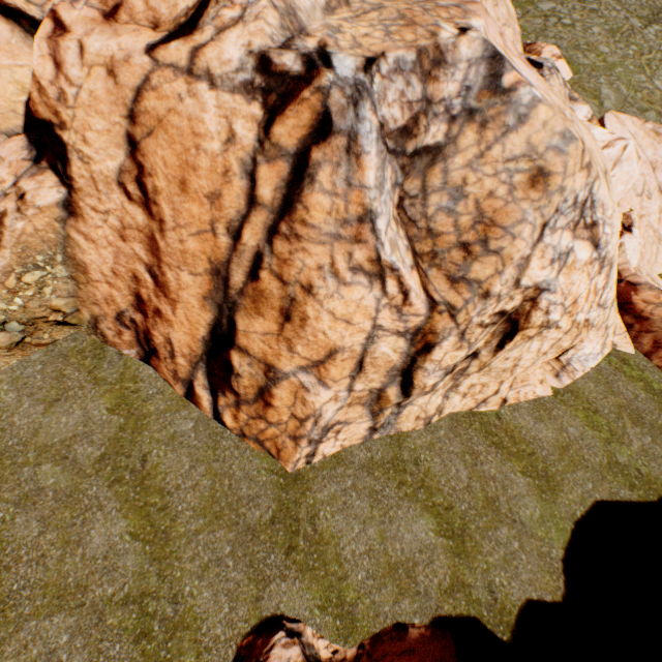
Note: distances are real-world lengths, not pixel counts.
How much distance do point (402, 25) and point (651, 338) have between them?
524 inches

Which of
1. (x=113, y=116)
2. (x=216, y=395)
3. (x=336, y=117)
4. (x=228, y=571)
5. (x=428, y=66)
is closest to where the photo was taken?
(x=336, y=117)

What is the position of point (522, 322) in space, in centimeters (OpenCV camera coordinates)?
(443, -20, 764)

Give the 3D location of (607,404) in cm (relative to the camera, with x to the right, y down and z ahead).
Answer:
(892, 238, 1067)

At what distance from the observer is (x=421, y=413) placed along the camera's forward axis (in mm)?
9023

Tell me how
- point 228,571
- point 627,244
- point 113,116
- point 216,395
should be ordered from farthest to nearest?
1. point 627,244
2. point 216,395
3. point 228,571
4. point 113,116

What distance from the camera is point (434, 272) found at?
22.2 ft

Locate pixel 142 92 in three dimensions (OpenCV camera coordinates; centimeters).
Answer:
(-352, -445, 617)

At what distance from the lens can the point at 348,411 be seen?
314 inches

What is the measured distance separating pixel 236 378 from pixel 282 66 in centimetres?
622

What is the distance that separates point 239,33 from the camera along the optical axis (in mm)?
5832

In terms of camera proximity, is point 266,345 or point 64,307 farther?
point 64,307

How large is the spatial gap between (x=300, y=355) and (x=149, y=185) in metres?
4.70

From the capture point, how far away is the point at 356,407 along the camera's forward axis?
801 centimetres

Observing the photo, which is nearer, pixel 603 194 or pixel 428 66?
pixel 428 66

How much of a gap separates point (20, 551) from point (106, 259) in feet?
20.8

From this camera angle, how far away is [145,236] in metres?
7.36

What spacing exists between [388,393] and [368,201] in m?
4.38

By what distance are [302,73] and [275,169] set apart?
60.7 inches

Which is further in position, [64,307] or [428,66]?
[64,307]

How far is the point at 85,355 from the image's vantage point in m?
8.93

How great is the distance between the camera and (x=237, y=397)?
8.10 metres

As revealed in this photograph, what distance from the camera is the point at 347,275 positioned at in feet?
20.8
